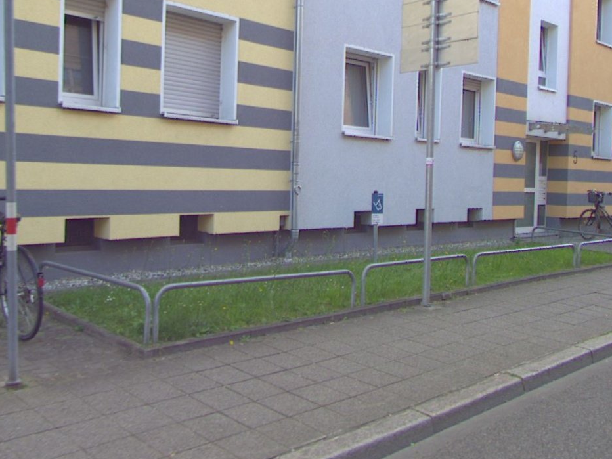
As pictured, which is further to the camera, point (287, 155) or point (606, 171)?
point (606, 171)

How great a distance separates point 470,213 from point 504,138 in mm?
1844

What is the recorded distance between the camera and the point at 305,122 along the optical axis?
31.6 ft

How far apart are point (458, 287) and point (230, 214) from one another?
9.59ft

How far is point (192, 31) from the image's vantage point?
822 centimetres

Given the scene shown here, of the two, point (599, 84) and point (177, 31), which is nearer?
point (177, 31)

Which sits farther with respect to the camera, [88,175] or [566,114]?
[566,114]

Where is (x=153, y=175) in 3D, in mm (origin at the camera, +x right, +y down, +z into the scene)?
(-1823, -612, 7610)

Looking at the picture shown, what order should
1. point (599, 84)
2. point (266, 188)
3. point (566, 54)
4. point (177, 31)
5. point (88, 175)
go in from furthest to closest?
1. point (599, 84)
2. point (566, 54)
3. point (266, 188)
4. point (177, 31)
5. point (88, 175)

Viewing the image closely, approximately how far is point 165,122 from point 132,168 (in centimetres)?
72

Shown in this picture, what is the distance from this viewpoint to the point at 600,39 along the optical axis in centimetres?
1680

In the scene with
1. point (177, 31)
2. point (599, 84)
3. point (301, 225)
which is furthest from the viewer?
point (599, 84)

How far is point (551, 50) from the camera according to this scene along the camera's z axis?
15553 millimetres

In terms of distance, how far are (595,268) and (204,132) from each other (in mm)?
6535

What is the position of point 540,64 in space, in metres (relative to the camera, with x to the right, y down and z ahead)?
(5.04, -3.48, 14.79)

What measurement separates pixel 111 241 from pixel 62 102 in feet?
5.52

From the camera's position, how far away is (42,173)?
6493 mm

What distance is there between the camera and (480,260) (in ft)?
32.8

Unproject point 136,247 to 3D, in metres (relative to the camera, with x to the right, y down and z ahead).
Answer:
(-2.03, 0.22, 7.67)

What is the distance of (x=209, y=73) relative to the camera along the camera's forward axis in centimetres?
849

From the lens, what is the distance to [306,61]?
374 inches

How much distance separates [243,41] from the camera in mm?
8539

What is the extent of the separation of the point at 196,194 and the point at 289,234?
2.03m
